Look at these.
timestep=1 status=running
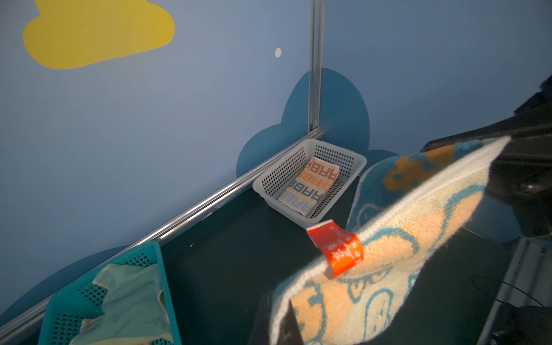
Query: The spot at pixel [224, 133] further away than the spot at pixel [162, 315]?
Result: Yes.
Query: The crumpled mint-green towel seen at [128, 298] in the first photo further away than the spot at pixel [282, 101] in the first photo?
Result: No.
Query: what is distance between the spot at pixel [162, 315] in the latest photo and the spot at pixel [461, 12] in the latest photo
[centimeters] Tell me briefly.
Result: It's about 92.5 centimetres.
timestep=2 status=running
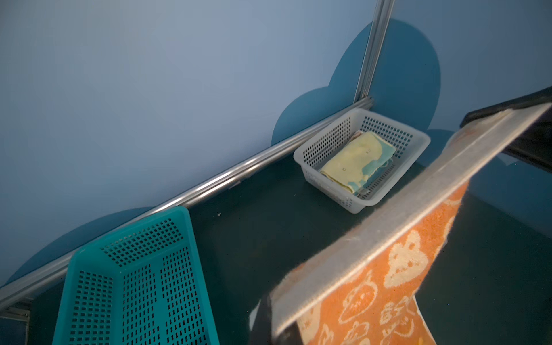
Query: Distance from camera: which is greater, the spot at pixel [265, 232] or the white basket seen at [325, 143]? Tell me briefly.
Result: Looks like the white basket seen at [325, 143].
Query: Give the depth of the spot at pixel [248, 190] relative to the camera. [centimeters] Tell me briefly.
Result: Around 61.9 centimetres.
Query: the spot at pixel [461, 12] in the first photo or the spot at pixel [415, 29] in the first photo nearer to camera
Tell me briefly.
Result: It looks like the spot at pixel [461, 12] in the first photo is nearer.
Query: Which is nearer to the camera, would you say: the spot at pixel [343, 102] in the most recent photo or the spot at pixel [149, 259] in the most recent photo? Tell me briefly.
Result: The spot at pixel [149, 259] in the most recent photo.
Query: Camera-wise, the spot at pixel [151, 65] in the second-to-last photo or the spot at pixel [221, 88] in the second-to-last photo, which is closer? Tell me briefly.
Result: Looks like the spot at pixel [151, 65] in the second-to-last photo.
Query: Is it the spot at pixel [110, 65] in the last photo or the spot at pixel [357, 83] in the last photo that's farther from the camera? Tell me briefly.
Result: The spot at pixel [357, 83] in the last photo lies farther out.
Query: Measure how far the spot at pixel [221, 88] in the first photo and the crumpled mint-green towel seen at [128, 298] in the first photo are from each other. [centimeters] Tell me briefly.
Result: That's roughly 56.9 centimetres.
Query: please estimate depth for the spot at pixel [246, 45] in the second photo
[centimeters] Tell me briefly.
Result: 42.9 centimetres, roughly.
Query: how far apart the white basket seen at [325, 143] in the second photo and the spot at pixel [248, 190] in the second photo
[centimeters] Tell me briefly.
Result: Looks like 29.3 centimetres.
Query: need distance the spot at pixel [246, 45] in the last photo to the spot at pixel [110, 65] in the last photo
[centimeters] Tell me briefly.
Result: I'd say 25.8 centimetres.
